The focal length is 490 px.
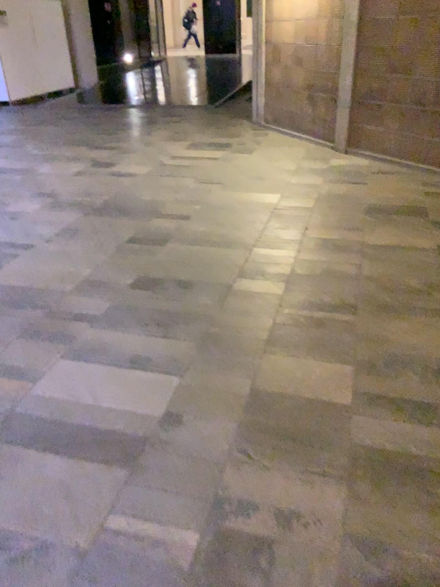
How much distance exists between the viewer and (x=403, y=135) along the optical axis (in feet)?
15.4

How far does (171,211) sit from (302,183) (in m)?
1.32

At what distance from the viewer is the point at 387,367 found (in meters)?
2.10

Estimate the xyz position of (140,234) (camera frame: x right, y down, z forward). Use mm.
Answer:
(-575, -386, 3537)

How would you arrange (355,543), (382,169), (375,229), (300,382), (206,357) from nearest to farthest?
(355,543) → (300,382) → (206,357) → (375,229) → (382,169)

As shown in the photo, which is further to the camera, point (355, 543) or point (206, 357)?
point (206, 357)

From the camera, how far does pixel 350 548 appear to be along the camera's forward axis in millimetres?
1388

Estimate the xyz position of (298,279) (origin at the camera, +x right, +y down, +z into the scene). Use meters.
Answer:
(0.46, -0.04, 2.83)

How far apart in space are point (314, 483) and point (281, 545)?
249 millimetres

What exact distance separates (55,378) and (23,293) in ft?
2.86

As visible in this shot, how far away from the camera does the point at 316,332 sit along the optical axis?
235cm

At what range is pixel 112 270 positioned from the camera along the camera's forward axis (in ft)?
9.91

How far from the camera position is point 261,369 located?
6.95 feet

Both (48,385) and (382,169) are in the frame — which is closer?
(48,385)

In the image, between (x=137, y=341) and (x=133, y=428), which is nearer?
(x=133, y=428)

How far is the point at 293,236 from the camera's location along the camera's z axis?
3.41 metres

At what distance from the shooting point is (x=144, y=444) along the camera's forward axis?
69.4 inches

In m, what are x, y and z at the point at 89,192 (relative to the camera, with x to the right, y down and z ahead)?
(-1.19, -0.86, 4.46)

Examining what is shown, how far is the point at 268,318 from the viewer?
2477 mm

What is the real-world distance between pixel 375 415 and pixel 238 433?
1.74 feet

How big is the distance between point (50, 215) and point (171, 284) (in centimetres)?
168

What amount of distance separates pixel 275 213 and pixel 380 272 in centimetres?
117

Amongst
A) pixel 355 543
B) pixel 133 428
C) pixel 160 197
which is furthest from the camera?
pixel 160 197
